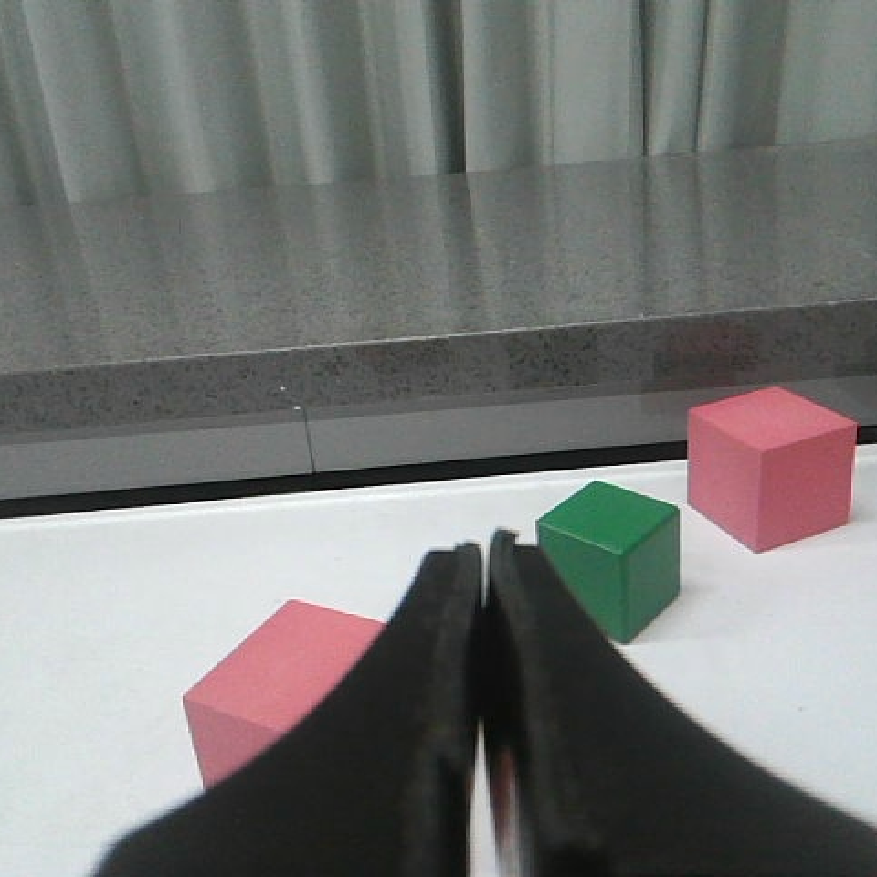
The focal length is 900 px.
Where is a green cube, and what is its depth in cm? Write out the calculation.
Pixel: (609, 539)
Edge pixels: (577, 491), (667, 604)
Apparent span = √((667 − 577)² + (604 − 491)²) = 144 px
True span ≈ 6.6 cm
Distance from the camera = focal length × true span / apparent span = 900 × 6.6 / 144 = 41.2 cm
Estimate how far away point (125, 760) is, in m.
0.365
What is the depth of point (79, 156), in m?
1.145
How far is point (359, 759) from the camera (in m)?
0.066
